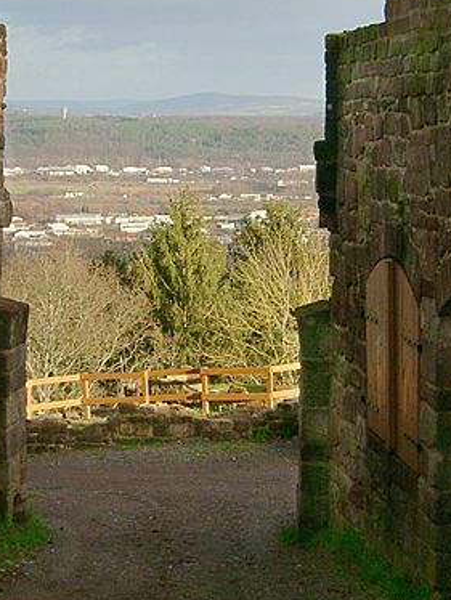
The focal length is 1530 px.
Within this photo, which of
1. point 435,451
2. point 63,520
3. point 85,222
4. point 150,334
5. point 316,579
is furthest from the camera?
point 85,222

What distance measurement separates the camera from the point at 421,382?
9.46m

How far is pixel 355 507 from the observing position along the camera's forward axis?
1168 centimetres

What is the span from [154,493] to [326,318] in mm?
4926

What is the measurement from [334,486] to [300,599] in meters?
2.23

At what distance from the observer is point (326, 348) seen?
12.6m

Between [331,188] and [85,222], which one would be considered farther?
[85,222]

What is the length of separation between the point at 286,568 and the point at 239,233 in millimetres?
29363

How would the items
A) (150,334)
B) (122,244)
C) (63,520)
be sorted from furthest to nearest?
(122,244) → (150,334) → (63,520)

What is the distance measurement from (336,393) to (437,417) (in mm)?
3291

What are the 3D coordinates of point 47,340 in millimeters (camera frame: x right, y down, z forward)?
(-4386, 1008, 37727)

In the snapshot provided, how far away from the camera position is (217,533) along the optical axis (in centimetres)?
1404

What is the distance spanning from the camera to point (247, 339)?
35.4 meters

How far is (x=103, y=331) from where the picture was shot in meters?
37.5

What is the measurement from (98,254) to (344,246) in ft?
123

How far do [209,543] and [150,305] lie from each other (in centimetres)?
2529

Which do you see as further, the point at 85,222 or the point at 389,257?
the point at 85,222

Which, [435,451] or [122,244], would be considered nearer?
[435,451]

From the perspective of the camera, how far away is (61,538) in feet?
43.6

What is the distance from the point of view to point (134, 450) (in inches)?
817

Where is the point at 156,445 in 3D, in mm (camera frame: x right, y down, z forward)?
(-948, 1992, 21126)

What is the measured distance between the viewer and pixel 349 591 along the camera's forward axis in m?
10.5

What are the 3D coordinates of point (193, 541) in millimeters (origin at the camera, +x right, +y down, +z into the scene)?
(-283, 2116, 13537)
